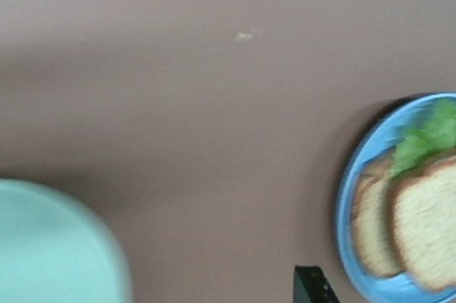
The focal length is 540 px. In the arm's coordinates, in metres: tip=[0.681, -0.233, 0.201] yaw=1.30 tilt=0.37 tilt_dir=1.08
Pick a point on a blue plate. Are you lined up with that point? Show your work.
Blue plate: pixel (396, 293)
Going straight down, the gripper lands at: (43, 125)
Error right in the image ≈ 0.295 m
Error up in the image ≈ -0.189 m
Image right, in the arm's axes = (cos(yaw), sin(yaw)) = (cos(1.30), sin(1.30)) = (0.267, 0.964)
Image up, in the arm's axes = (-sin(yaw), cos(yaw)) = (-0.964, 0.267)
Move = error right · image right + error up · image up = 0.295 · (0.267, 0.964) + (-0.189) · (-0.964, 0.267) = (0.261, 0.234) m
Target = tip + move = (0.681, -0.233) + (0.261, 0.234) = (0.942, 0.001) m
Distance to move = √(0.261² + 0.234²) = 0.351 m
Lined up (within 0.02 m)? 0.351 ≥ 0.02, so no
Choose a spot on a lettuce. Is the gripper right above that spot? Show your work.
Lettuce: pixel (449, 126)
Going straight down, the gripper lands at: (43, 125)
Error right in the image ≈ 0.333 m
Error up in the image ≈ -0.037 m
Image right, in the arm's axes = (cos(yaw), sin(yaw)) = (cos(1.30), sin(1.30)) = (0.267, 0.964)
Image up, in the arm's axes = (-sin(yaw), cos(yaw)) = (-0.964, 0.267)
Move = error right · image right + error up · image up = 0.333 · (0.267, 0.964) + (-0.037) · (-0.964, 0.267) = (0.125, 0.311) m
Target = tip + move = (0.681, -0.233) + (0.125, 0.311) = (0.806, 0.078) m
Distance to move = √(0.125² + 0.311²) = 0.335 m
Lined up (within 0.02 m)? 0.335 ≥ 0.02, so no
